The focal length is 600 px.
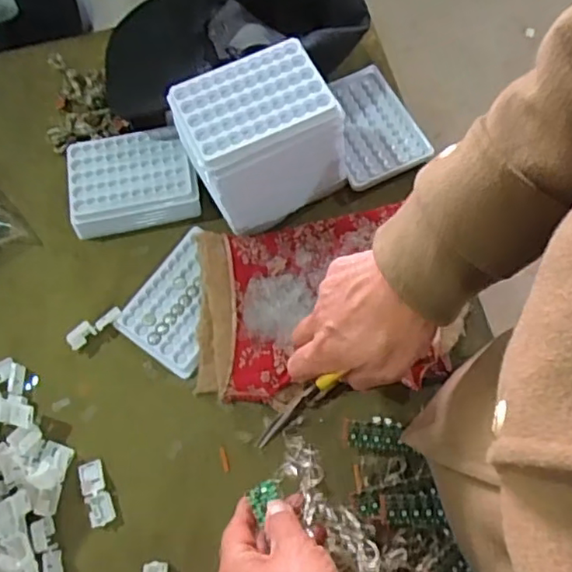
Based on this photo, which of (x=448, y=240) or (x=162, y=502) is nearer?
(x=448, y=240)

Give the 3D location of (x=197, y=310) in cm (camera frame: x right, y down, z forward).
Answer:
(-8.4, 2.3, 57.4)

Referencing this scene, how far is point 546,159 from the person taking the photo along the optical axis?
313 mm

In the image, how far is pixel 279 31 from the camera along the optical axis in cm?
65.9

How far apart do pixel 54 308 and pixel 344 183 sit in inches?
12.36

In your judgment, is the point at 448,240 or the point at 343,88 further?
the point at 343,88

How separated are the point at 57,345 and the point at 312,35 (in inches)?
15.36

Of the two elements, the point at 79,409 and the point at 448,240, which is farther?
the point at 79,409

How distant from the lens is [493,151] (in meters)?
0.323

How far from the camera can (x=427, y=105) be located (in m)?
1.324

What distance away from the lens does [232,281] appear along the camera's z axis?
55.0 centimetres

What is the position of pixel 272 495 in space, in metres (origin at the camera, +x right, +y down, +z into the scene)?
(-0.009, 0.144, 0.414)

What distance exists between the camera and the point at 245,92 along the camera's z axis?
0.510 m

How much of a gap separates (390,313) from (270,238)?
22.9 centimetres

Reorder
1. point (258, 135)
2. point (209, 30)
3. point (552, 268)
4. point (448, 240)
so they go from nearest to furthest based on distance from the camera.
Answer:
point (552, 268) < point (448, 240) < point (258, 135) < point (209, 30)

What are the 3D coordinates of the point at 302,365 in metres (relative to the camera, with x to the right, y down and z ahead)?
(0.012, 0.056, 0.421)

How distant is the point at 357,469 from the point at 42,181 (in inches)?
17.44

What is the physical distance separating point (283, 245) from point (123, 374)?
7.57 inches

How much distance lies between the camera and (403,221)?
1.196 feet

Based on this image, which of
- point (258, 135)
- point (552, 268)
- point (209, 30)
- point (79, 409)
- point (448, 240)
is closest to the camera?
point (552, 268)

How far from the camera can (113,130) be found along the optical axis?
633 mm

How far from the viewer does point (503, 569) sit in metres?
0.339

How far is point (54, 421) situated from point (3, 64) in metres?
0.410
